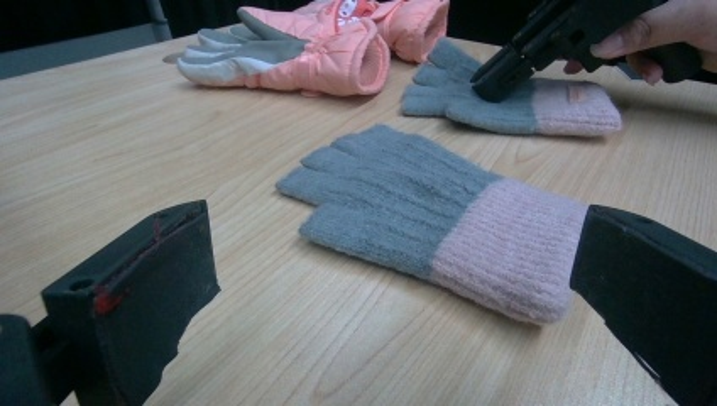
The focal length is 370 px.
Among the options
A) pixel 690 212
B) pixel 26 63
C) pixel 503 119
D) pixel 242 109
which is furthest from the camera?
pixel 26 63

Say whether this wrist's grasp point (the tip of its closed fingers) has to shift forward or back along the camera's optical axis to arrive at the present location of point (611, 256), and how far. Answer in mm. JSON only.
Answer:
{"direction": "back", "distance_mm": 34}

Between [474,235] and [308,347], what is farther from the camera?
[474,235]

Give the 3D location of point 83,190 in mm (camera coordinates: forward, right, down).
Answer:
(221, -167, -8)

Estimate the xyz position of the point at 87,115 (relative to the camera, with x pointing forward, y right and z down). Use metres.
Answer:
(0.305, -0.228, -0.073)

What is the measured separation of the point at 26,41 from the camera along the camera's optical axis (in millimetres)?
879

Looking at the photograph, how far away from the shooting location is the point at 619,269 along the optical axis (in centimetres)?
7.8

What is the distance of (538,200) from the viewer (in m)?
0.17

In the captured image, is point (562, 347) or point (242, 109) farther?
point (242, 109)

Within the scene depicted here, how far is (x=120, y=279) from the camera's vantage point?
0.06m

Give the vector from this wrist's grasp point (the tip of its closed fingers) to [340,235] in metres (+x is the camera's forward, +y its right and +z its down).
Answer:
(0.058, -0.018, 0.008)

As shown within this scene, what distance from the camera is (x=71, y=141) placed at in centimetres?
27.0

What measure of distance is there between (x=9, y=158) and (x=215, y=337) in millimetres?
232

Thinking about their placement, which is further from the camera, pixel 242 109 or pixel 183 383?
pixel 242 109

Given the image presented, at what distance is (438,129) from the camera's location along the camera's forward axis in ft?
0.90

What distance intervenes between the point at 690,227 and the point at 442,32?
31.2 cm

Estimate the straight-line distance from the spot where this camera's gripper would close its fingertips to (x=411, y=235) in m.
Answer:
0.06

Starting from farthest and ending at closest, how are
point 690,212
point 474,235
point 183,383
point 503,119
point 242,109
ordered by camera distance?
point 242,109
point 503,119
point 690,212
point 474,235
point 183,383

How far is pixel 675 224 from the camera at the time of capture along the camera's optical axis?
0.19m

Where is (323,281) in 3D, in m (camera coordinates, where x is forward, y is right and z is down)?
(0.163, -0.015, 0.035)

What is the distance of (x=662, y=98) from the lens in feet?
1.03

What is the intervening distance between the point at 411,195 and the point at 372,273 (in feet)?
0.16

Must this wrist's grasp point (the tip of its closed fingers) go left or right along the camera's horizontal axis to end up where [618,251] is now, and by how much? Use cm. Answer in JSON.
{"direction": "right", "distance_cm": 4.6}

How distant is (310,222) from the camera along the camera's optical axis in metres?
0.18

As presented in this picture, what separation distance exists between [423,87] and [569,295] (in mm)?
230

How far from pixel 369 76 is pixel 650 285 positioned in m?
0.28

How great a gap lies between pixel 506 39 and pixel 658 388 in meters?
0.50
